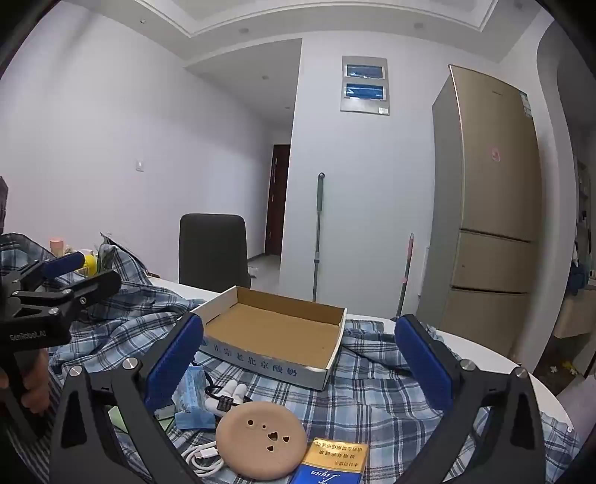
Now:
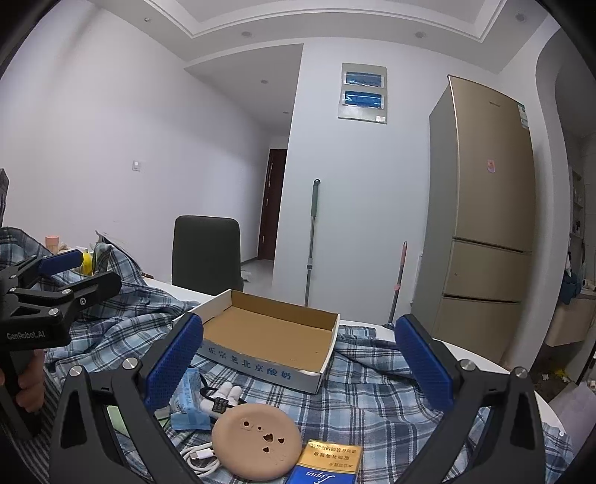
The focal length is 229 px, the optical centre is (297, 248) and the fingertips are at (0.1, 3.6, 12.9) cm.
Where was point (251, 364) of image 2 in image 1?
[257, 361]
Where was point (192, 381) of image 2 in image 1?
[196, 380]
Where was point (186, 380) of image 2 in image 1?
[191, 379]
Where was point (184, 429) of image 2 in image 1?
[189, 428]
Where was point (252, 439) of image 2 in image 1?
[256, 437]
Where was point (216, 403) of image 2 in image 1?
[221, 402]
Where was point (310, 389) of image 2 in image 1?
[316, 386]
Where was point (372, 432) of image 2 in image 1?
[379, 429]
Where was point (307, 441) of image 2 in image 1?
[312, 439]
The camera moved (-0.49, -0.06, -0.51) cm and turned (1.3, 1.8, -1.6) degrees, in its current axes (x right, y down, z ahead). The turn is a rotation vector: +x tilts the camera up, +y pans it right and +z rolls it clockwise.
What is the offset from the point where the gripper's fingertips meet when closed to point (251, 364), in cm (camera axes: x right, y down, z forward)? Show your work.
Match in image 1: (257, 361)
Lens distortion: too large to triangulate
Estimated depth ≈ 27.1 cm
Right of the camera ≈ -5.9 cm
Down from the camera ≈ 15.3 cm
From the fingertips = (right, down, depth) - fingertips = (-5.9, 15.3, 27.1) - (0.1, 3.6, 12.9) = (-6.0, 11.7, 14.2) cm
Between the fingers? no
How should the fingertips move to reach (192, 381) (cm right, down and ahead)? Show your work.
Match in image 1: (196, 380)
Lens distortion: too large to triangulate
Estimated depth ≈ 20.0 cm
Right of the camera ≈ -11.5 cm
Down from the camera ≈ 14.6 cm
From the fingertips = (right, down, depth) - fingertips = (-11.5, 14.6, 20.0) - (0.1, 3.6, 12.9) = (-11.6, 11.0, 7.1) cm
Between the fingers? no
